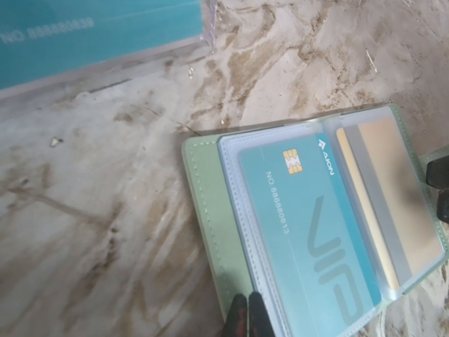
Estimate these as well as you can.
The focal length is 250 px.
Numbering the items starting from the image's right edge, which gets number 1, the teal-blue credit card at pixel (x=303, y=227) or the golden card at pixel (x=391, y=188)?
the golden card

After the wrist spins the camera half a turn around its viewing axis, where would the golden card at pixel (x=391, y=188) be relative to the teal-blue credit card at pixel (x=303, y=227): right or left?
left

